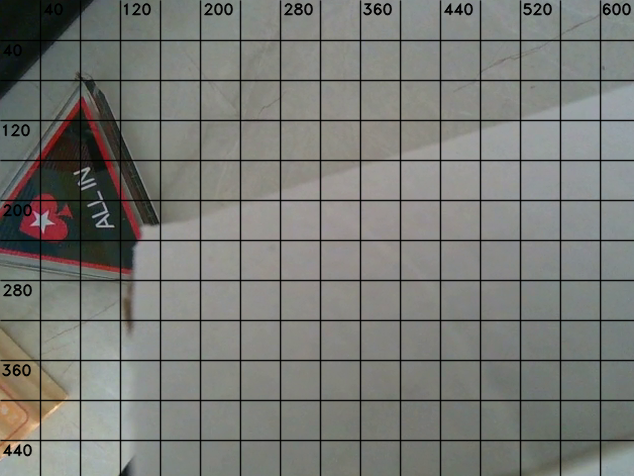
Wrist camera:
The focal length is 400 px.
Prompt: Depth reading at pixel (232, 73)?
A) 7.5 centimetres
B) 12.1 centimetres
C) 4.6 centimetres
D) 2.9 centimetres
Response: B)

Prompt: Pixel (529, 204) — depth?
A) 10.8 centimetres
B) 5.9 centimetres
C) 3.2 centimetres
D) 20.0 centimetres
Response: A)

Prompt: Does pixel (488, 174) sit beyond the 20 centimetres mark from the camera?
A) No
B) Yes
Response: A)

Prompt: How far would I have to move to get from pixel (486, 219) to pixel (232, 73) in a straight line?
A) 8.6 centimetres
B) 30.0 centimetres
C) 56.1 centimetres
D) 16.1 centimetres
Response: A)

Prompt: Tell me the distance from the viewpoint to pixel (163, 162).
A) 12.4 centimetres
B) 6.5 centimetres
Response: A)

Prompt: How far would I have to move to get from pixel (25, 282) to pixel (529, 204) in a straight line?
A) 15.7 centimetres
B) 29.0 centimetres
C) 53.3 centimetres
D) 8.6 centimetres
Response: A)

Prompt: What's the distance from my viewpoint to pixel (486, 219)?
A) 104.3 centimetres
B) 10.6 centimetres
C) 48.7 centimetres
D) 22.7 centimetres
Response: B)

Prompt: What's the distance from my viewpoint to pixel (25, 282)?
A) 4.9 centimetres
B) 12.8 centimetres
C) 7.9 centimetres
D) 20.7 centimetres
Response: B)

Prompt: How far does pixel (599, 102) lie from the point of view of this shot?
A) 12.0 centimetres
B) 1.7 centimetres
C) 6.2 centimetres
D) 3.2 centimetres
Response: A)

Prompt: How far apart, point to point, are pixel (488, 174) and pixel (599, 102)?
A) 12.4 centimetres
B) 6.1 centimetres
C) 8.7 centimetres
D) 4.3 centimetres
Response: D)

